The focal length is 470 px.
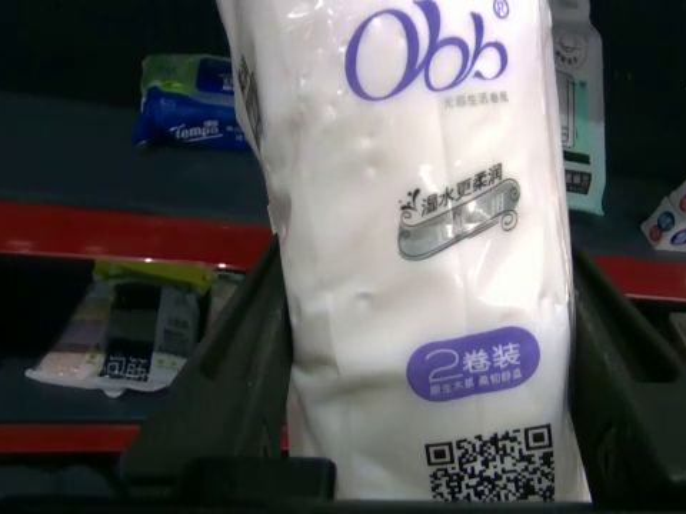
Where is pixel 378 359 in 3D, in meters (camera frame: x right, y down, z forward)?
(0.007, 0.020, 0.091)

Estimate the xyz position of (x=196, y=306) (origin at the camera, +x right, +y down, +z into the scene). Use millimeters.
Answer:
(-234, 80, 782)

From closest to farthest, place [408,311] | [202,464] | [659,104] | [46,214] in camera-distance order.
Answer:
[202,464], [408,311], [46,214], [659,104]

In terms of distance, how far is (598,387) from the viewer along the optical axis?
0.278ft

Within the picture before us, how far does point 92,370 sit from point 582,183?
65.5 centimetres

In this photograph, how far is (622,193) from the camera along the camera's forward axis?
515 millimetres

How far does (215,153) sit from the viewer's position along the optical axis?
434mm

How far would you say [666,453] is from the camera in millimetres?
65

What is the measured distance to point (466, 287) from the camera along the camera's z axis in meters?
0.088

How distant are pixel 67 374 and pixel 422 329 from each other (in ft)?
2.348

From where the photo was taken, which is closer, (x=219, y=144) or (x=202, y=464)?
(x=202, y=464)

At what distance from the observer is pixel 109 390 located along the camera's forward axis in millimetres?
678

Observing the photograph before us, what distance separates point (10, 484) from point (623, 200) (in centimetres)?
112.6

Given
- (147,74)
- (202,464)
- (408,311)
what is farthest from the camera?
(147,74)

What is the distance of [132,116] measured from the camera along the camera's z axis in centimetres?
44.8

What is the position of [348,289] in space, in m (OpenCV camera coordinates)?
(0.001, 0.006, 0.092)

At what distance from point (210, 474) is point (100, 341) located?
2.324 feet

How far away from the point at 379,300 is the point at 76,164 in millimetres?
383

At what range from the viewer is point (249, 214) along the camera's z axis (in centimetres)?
38.6

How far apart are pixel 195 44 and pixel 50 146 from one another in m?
0.199

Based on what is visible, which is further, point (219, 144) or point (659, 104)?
point (659, 104)

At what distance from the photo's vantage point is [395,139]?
86 millimetres
